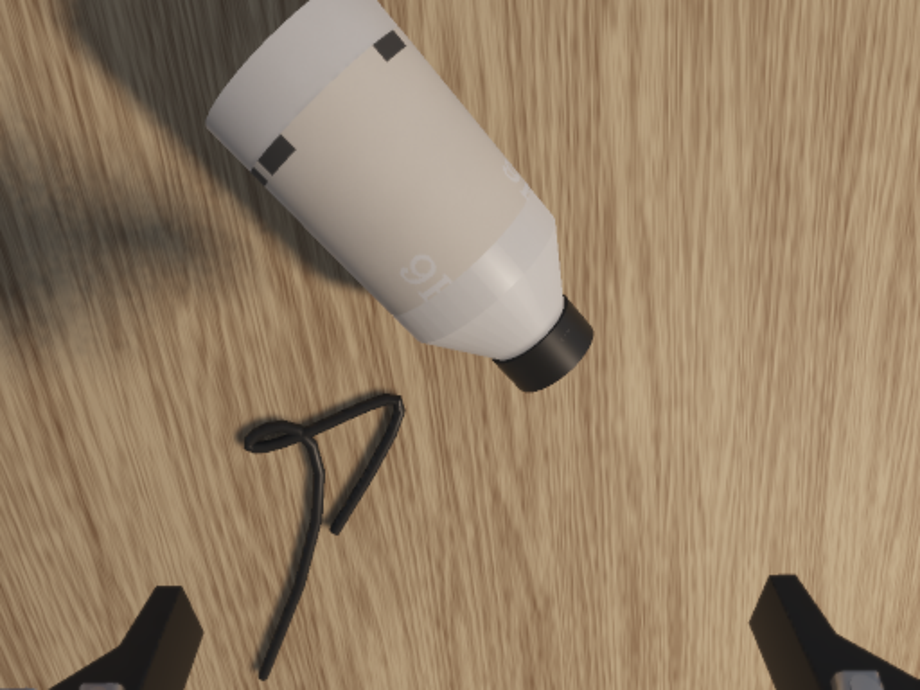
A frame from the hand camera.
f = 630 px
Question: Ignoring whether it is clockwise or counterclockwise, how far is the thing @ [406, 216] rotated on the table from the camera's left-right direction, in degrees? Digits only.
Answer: 48

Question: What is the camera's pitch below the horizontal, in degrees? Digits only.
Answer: 71

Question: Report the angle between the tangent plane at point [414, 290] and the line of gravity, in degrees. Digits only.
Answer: 55

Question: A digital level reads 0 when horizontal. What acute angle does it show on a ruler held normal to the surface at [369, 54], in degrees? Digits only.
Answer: 57

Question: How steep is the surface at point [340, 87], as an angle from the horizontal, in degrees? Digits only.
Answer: 11

